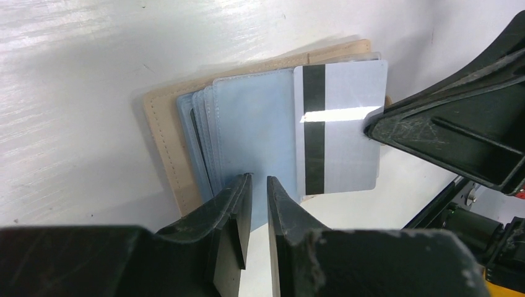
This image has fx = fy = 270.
On which side, left or right, of the fingers is the tan cover located at (159, 99)?
Left.
Forward gap along the gripper's axis between gripper tips and the tan cover located at (159, 99)?
18 mm.
